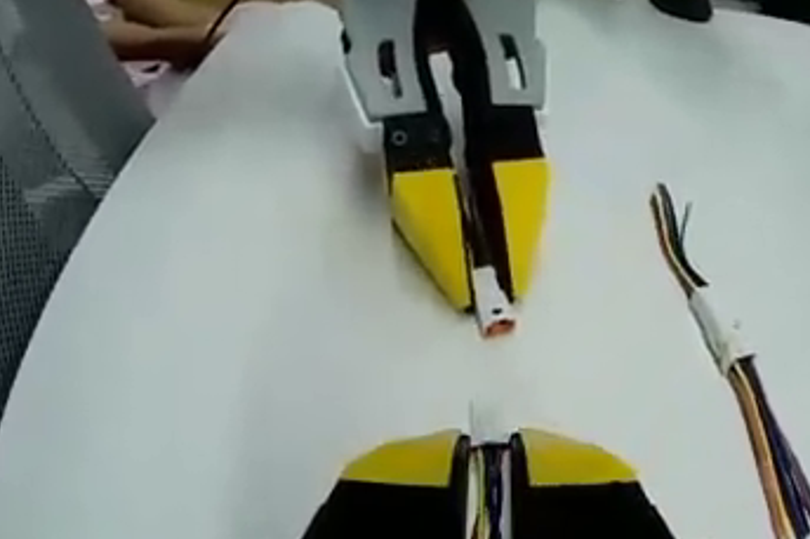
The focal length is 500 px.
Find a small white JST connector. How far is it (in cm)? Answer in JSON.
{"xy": [490, 304], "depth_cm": 16.1}
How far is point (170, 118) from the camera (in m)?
0.27
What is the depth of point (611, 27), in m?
0.44
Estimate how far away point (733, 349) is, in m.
0.14
